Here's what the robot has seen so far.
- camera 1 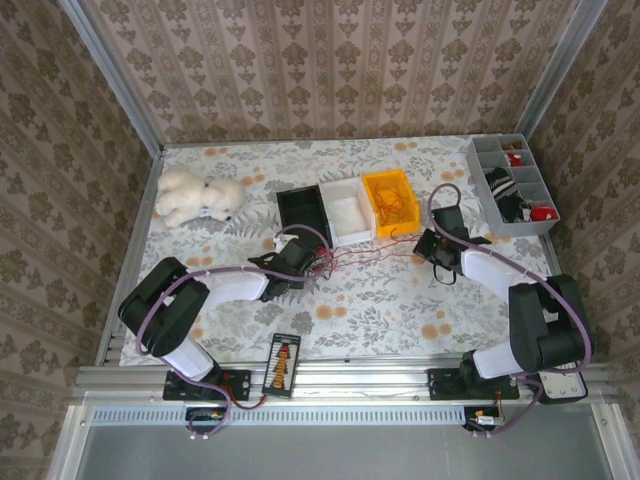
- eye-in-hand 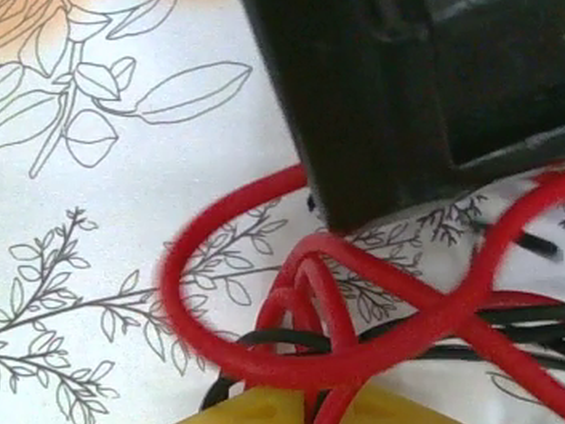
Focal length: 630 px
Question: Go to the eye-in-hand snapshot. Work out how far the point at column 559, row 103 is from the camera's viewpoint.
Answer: 2.6 inches.

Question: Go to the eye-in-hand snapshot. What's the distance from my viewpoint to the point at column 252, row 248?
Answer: 4.0 inches.

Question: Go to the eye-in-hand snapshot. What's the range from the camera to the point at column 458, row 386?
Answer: 3.8 inches.

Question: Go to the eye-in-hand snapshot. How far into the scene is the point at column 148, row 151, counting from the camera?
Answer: 4.1 inches.

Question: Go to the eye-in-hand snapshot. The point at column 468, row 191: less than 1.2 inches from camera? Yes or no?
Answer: No.

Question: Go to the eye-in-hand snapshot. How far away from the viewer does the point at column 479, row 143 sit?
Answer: 2.6 inches.

